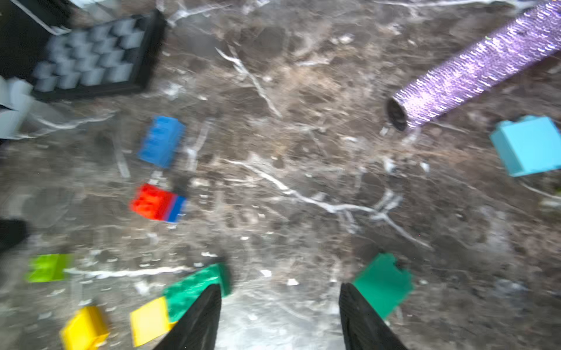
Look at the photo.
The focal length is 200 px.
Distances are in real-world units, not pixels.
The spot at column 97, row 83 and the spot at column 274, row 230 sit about 38.1 cm from each other.
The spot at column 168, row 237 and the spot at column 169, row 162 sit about 9.6 cm from each other.
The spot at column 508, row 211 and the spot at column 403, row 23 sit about 21.6 cm from each other.
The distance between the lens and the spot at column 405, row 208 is 18.5 cm.
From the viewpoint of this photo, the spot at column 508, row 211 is 16.3 cm away.
